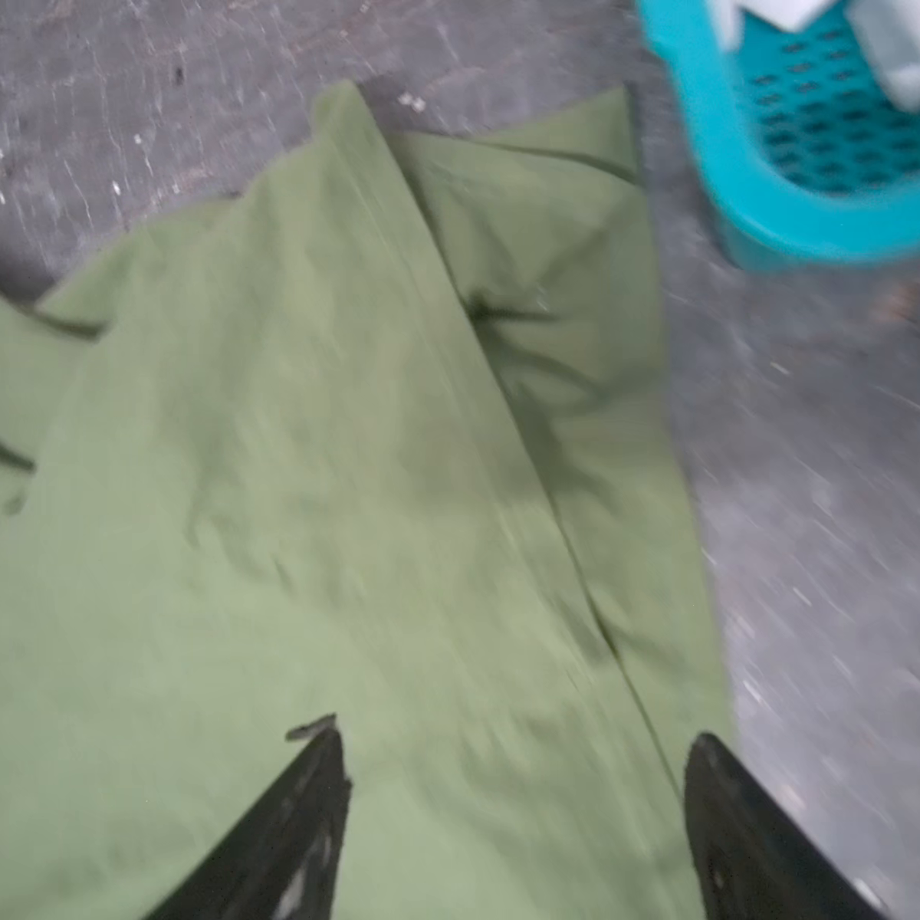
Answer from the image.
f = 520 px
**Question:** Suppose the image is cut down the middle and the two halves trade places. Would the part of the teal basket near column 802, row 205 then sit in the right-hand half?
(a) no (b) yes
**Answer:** a

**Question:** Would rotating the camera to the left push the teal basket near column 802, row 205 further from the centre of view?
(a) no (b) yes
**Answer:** b

